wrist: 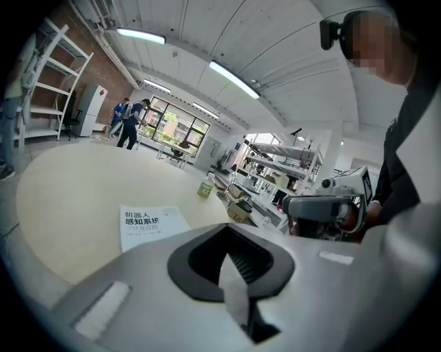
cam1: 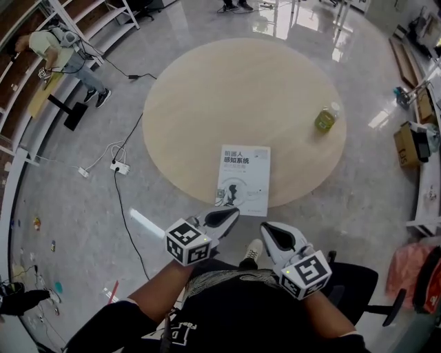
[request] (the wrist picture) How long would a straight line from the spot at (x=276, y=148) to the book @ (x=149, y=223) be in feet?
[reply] around 8.9ft
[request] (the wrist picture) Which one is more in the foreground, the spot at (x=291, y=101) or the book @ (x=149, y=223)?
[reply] the book @ (x=149, y=223)
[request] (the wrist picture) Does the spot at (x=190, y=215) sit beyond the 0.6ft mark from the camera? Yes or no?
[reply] yes
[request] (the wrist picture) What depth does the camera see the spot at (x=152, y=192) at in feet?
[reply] around 1.2ft
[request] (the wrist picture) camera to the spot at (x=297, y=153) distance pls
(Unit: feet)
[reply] around 6.1ft
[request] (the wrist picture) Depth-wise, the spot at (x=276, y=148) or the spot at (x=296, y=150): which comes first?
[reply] the spot at (x=296, y=150)
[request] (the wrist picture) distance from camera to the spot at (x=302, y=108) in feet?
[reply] around 5.9ft
